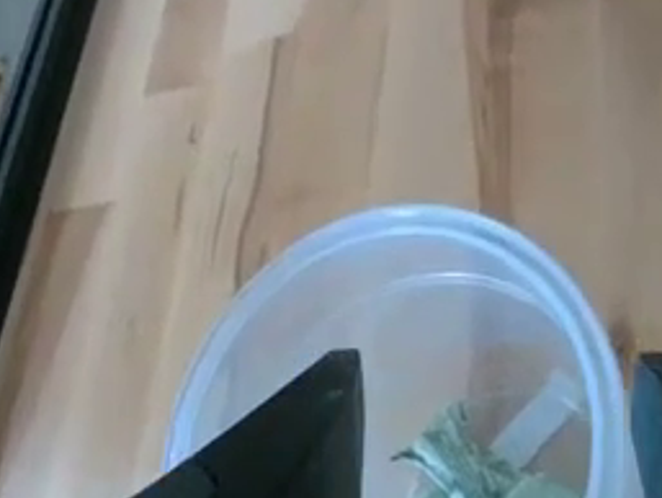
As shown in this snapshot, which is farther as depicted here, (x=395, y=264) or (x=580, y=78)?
(x=580, y=78)

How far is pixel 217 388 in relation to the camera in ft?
0.665

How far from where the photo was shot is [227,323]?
203 millimetres

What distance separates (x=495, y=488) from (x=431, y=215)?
8.0 centimetres

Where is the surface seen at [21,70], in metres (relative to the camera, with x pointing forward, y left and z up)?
(0.435, 0.153, 0.089)

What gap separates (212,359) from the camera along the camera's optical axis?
7.98 inches

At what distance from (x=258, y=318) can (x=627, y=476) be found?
0.094m

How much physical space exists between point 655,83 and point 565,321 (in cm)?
13.7

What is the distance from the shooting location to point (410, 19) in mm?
332

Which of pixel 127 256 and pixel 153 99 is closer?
pixel 127 256

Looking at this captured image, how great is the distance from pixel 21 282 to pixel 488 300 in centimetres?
26.5

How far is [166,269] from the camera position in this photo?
34.8 centimetres

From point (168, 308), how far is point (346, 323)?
146 millimetres

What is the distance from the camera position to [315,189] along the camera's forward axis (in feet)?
1.058

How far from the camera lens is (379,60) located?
1.087 ft

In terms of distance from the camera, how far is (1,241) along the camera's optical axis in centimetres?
39.8

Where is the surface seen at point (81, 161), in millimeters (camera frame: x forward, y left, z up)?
(408, 117, 41)

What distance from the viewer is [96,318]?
14.09 inches

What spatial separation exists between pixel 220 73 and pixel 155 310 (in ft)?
0.367

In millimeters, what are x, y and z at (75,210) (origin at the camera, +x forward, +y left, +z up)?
(394, 115, 18)

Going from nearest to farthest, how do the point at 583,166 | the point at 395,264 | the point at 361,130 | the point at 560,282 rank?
1. the point at 560,282
2. the point at 395,264
3. the point at 583,166
4. the point at 361,130

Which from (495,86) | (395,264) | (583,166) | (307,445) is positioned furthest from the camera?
(495,86)

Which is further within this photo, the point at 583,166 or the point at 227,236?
the point at 227,236
